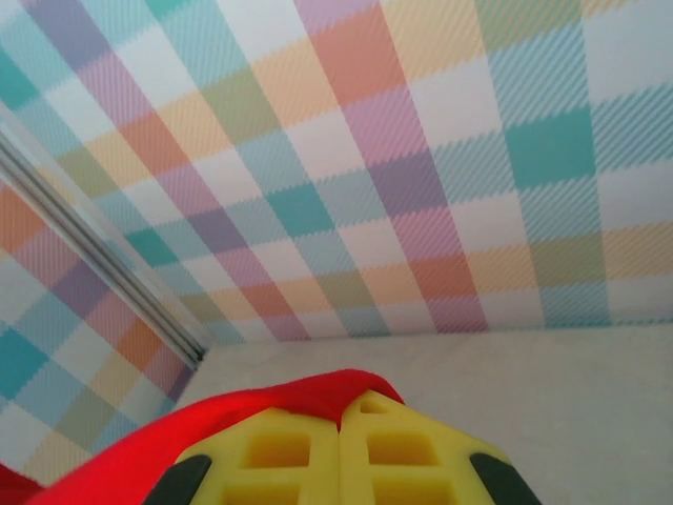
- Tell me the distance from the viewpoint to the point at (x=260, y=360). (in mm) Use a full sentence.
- The camera sees the point at (x=260, y=360) at a depth of 878 mm.
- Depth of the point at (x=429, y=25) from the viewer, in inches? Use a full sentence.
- The point at (x=429, y=25) appears at a camera distance of 16.8 in.
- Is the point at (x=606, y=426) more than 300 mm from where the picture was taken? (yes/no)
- yes
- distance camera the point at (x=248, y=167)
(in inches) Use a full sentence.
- Looking through the camera, the point at (x=248, y=167) is about 24.1 in away.
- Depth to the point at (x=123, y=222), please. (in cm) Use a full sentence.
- The point at (x=123, y=222) lies at roughly 77.9 cm from the camera.
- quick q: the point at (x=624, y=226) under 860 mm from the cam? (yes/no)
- yes
